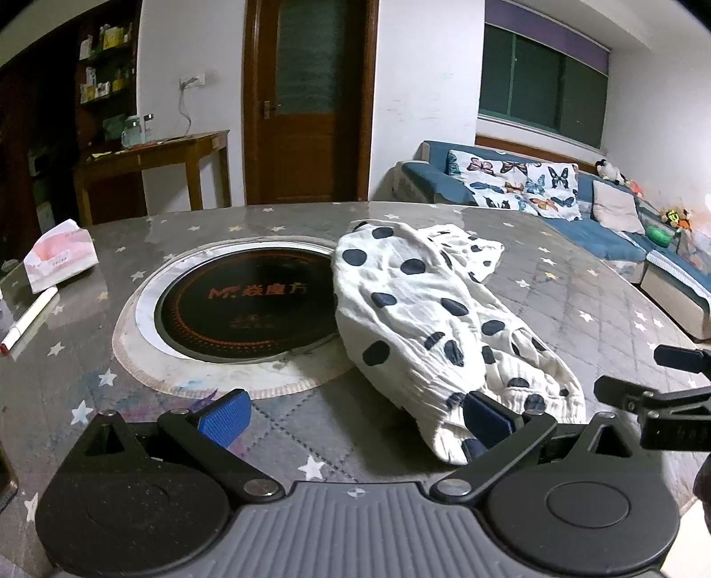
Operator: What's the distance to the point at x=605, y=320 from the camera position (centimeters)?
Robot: 33.0 cm
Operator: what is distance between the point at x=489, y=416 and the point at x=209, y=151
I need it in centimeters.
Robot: 188.5 cm
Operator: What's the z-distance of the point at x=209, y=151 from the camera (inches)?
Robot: 59.7 in
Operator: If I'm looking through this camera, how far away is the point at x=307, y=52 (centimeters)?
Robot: 181.2 cm
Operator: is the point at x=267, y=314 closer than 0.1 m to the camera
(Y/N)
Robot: N
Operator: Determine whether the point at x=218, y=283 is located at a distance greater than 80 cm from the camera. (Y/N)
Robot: N
